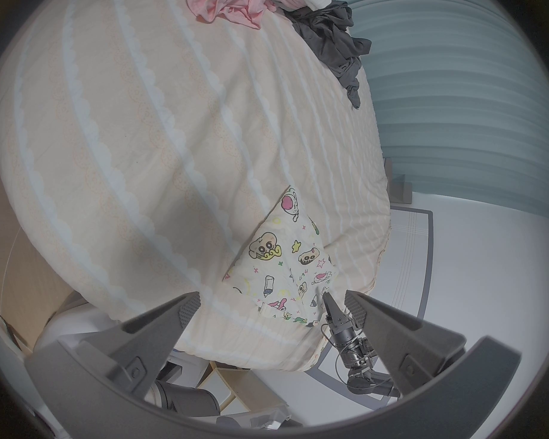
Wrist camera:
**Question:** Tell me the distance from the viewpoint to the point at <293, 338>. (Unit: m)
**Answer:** 0.387m.

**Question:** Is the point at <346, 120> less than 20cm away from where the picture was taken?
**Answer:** No.

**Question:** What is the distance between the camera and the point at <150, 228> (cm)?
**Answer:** 13.4cm.

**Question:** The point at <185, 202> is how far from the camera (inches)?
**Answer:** 6.3in.

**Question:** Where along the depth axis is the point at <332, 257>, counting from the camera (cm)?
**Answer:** 46.7cm.

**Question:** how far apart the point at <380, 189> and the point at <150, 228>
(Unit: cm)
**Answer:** 103.8cm.

